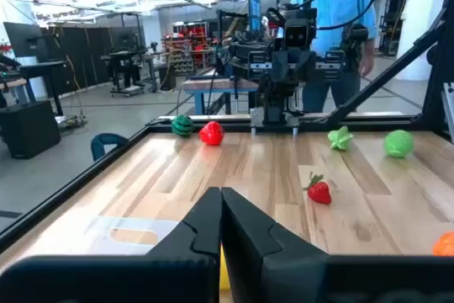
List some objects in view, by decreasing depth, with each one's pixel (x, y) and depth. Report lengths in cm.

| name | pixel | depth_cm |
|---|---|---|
| black box | [166, 75] | 524.5 |
| green round fruit | [182, 125] | 75.6 |
| green round fruit | [399, 143] | 51.9 |
| red strawberry | [318, 190] | 41.1 |

